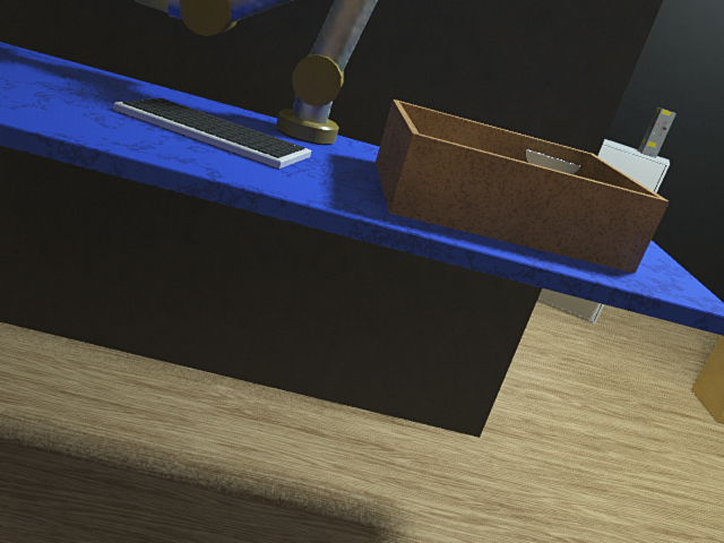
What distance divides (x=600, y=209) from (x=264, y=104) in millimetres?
935

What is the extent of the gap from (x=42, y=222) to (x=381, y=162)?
3.543 ft

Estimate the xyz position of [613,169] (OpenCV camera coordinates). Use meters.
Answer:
(0.437, -0.178, 1.119)

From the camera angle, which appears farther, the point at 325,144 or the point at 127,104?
the point at 325,144

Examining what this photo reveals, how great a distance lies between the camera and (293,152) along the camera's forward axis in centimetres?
105.2

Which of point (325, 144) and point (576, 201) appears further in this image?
point (325, 144)

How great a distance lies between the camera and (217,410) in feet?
5.764

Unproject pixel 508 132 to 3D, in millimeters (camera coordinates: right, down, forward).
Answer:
(272, -257, 1195)

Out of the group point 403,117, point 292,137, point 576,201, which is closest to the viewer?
point 576,201

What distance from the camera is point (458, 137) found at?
46.99 inches

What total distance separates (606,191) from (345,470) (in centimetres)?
104.7

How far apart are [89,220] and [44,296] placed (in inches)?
11.16

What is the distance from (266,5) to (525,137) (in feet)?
1.751

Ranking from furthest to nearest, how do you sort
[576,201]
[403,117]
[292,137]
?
[292,137] → [403,117] → [576,201]

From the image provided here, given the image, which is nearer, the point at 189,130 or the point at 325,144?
the point at 189,130

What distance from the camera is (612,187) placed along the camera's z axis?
942 mm

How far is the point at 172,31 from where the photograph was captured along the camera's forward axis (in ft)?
5.045

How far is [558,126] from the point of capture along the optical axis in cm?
160.4

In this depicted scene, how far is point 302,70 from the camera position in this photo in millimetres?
1166

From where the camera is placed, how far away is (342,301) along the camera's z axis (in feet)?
5.919

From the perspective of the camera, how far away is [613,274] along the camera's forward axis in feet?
3.166

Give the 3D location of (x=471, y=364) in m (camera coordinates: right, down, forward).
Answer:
(0.318, 0.272, 1.874)

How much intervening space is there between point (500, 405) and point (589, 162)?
3.839 ft
